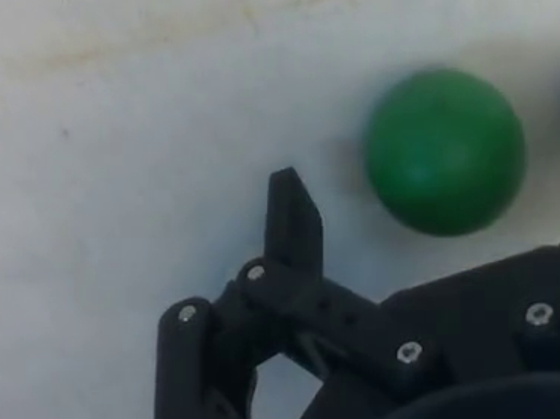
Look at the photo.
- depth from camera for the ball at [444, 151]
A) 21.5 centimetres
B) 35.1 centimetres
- A
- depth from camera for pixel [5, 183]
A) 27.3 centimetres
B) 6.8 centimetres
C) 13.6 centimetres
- A
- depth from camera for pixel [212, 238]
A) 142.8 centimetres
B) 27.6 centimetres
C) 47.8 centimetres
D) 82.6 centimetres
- B
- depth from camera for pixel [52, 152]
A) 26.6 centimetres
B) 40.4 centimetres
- A
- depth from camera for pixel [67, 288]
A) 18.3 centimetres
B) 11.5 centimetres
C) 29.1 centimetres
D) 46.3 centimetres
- C
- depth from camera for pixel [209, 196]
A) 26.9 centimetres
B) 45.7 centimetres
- A
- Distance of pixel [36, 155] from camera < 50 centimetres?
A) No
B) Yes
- B
